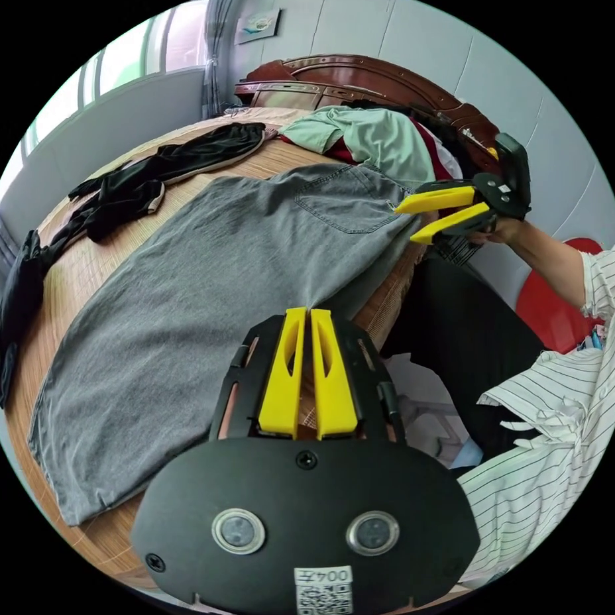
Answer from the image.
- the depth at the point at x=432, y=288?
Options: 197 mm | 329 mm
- 329 mm
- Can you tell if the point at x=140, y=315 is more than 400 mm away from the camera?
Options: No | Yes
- No
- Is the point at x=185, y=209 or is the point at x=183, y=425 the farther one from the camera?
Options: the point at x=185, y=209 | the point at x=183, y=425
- the point at x=185, y=209
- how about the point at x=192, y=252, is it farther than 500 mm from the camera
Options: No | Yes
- No
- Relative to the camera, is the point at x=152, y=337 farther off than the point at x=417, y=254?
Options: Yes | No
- No
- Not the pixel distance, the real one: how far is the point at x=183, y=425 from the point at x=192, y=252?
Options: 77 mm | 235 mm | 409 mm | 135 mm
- 235 mm
